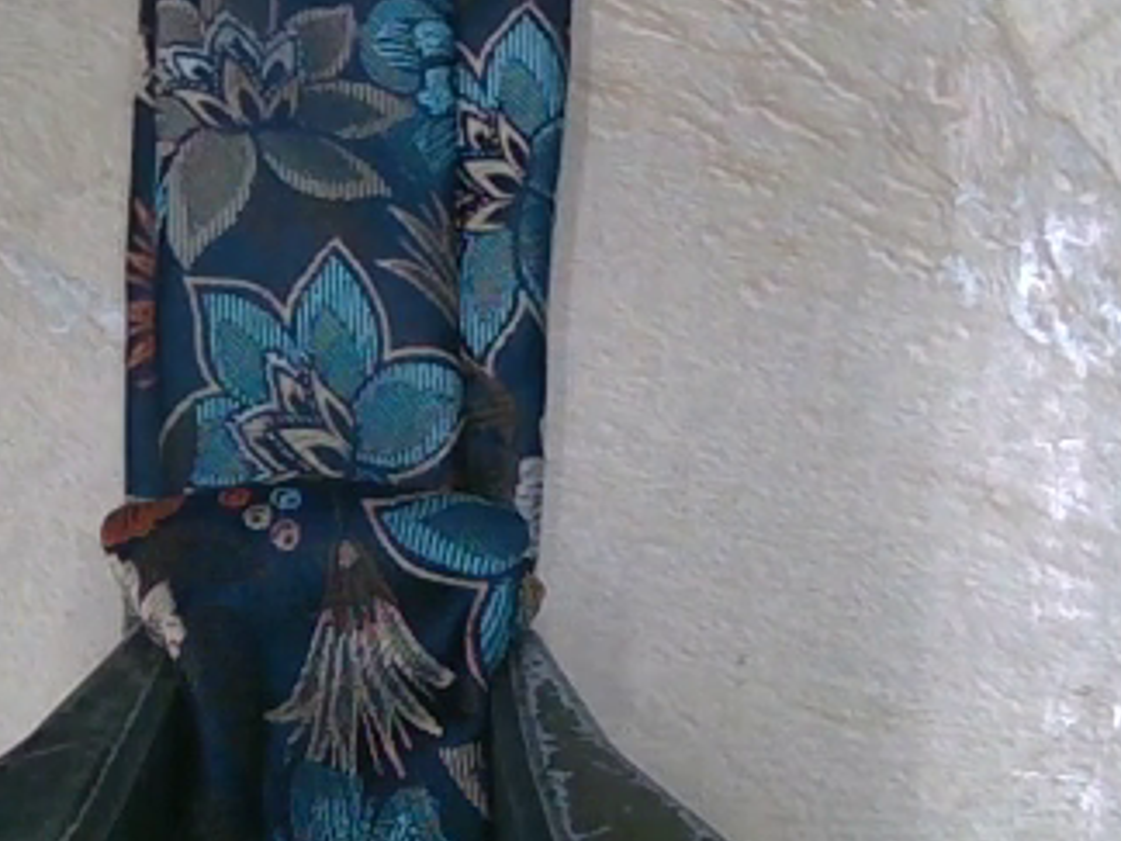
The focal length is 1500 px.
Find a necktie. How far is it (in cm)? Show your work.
Location: (347, 126)
Endpoints: (130, 331), (544, 363)
Size in pixels = √((544 − 130)² + (363 − 331)²) = 415 px
Actual size ≈ 4.4 cm
Depth = focal length × actual size ÷ size in pixels = 1500 × 4.4 ÷ 415 = 15.9 cm
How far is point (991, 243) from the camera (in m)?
0.163
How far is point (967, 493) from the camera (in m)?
0.157
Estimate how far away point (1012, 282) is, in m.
0.162
